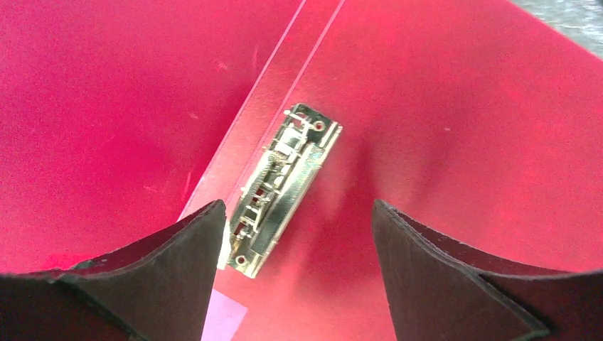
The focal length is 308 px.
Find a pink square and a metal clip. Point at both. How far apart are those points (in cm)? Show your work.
Pink square: at (227, 322), depth ≈ 17.8 cm
Metal clip: at (281, 187), depth ≈ 17.2 cm
Offset in the image plane ≈ 8.5 cm
Depth offset = 17.8 − 17.2 = 0.6 cm
Straight-line distance = √(offset in the image plane² + depth offset²) = √(8.5² + 0.6²) = 8.5 cm
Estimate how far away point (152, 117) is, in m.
0.171
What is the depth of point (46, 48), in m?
0.168
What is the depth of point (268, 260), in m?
0.176
